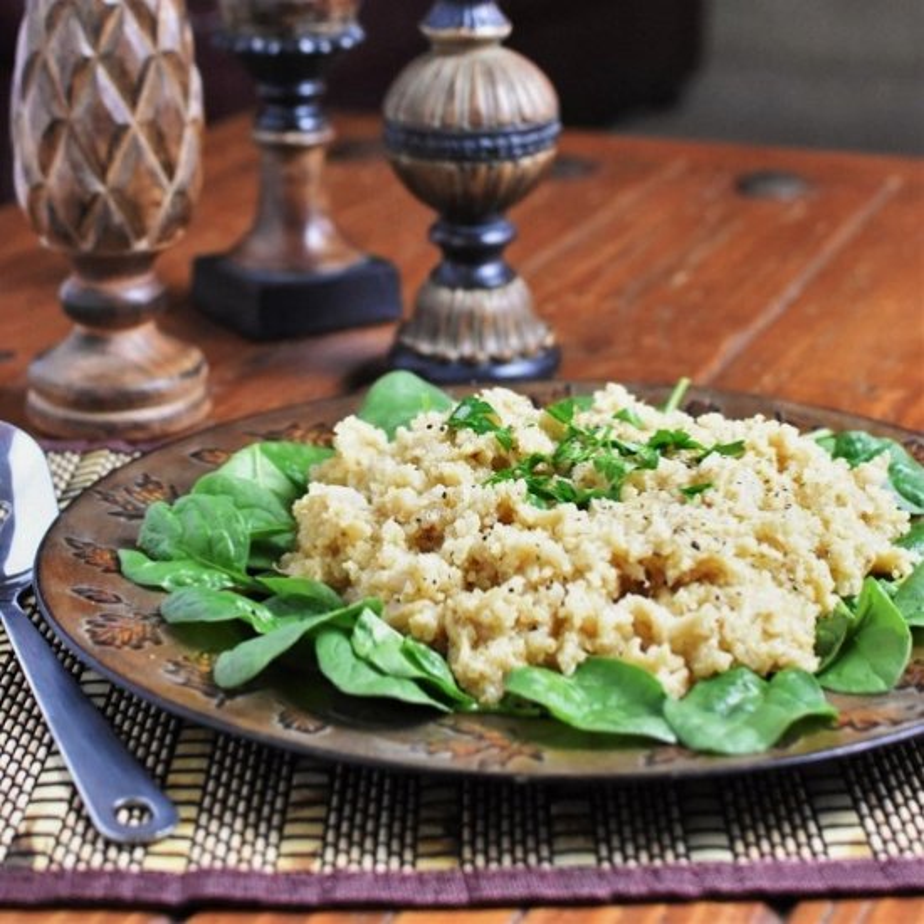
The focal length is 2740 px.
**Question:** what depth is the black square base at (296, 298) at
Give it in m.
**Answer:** Depth: 1.164 m.

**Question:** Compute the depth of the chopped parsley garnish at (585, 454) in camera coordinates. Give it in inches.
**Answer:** Around 31.1 in.

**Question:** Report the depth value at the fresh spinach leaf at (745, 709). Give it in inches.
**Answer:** Somewhere near 27.2 in.

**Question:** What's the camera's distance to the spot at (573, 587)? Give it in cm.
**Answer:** Its depth is about 72.1 cm.

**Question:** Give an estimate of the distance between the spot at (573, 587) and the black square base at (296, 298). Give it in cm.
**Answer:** Somewhere around 46.5 cm.

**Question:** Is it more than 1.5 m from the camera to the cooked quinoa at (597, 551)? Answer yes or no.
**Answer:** No

